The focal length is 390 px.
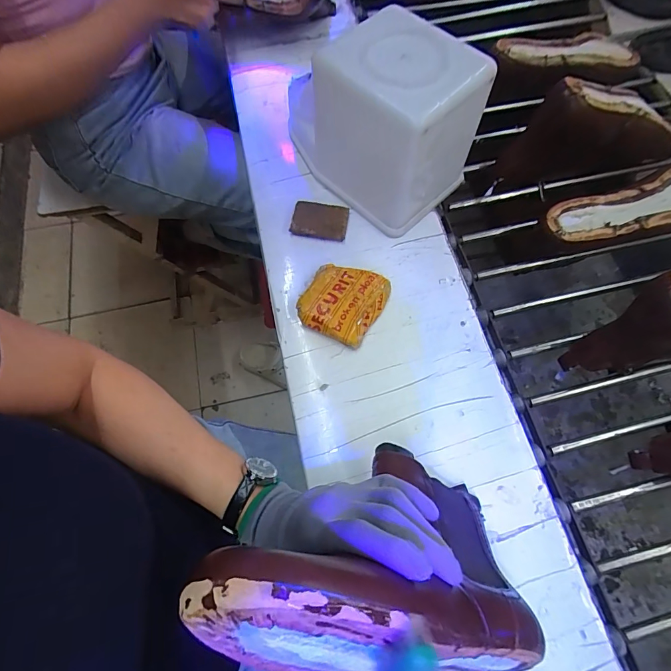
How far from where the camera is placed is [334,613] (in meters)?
0.17

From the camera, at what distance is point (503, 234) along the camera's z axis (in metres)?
0.55

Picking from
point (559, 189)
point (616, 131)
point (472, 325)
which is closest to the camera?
point (472, 325)

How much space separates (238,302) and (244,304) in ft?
0.06

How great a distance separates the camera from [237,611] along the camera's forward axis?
16.9 cm

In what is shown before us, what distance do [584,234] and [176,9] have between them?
58.5cm

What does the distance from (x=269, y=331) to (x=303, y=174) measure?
797mm

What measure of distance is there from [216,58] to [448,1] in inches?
18.02

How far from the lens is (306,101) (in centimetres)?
50.2

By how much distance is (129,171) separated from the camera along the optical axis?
2.153 feet

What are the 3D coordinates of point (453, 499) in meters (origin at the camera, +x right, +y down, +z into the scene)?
(0.102, 0.142, 0.341)

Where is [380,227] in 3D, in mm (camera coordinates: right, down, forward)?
(57, -136, 498)

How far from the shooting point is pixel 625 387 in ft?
2.05

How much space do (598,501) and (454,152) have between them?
415 millimetres

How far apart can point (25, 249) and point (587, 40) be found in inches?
74.58

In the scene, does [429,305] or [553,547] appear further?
[429,305]

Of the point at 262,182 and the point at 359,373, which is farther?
the point at 262,182

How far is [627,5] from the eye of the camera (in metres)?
0.74

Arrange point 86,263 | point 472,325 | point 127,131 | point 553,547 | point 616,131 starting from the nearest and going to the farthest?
point 553,547, point 472,325, point 616,131, point 127,131, point 86,263

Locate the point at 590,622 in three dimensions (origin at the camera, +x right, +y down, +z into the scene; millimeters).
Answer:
(226, 255, 350)

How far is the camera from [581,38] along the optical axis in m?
0.62

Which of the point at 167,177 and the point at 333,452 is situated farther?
the point at 167,177

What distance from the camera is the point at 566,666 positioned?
339 millimetres
